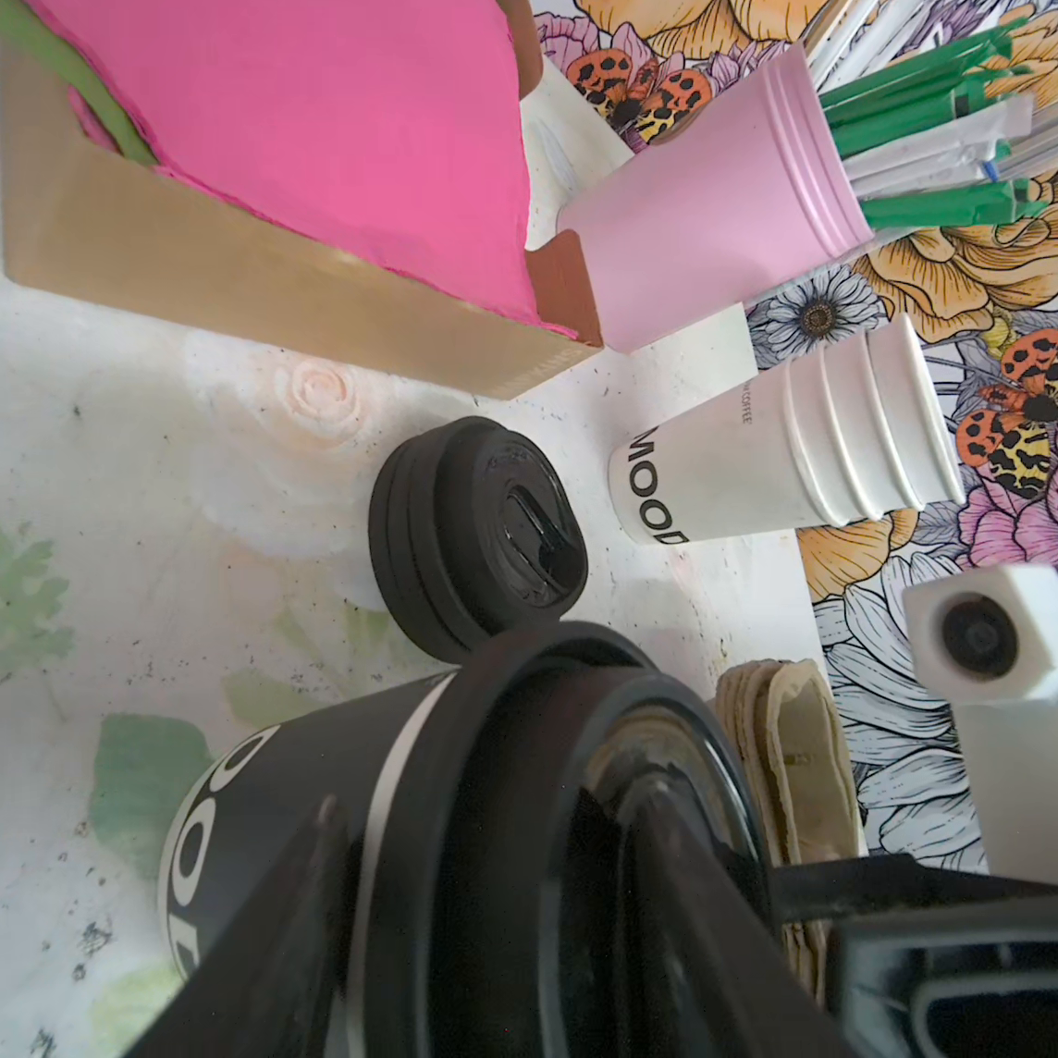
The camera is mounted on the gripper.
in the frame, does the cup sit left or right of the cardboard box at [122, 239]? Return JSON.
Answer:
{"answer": "right"}
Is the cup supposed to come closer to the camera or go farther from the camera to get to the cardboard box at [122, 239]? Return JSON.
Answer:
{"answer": "closer"}
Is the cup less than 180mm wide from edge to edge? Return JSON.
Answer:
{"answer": true}
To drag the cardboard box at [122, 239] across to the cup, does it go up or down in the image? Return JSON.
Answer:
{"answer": "down"}
